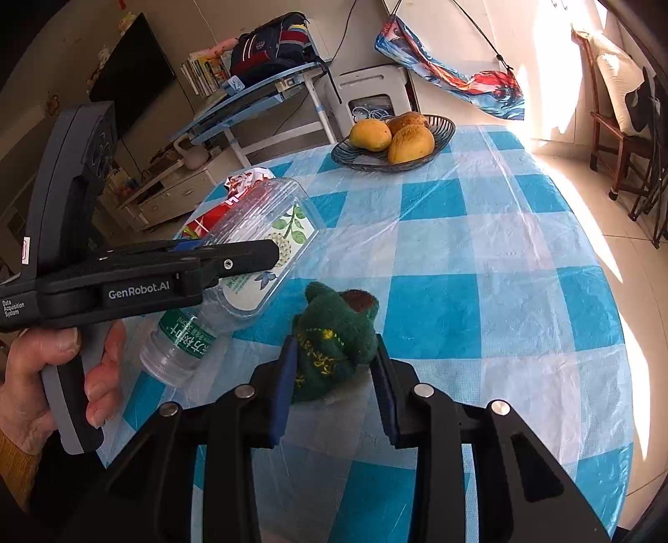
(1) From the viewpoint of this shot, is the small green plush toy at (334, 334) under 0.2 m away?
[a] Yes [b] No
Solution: a
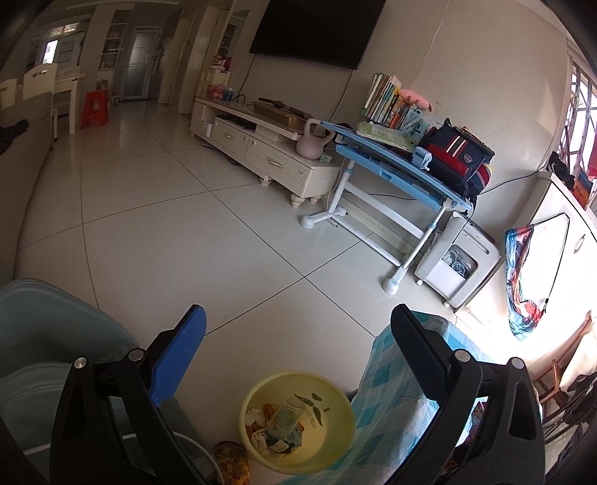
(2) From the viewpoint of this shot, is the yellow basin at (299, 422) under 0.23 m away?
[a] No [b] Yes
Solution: a
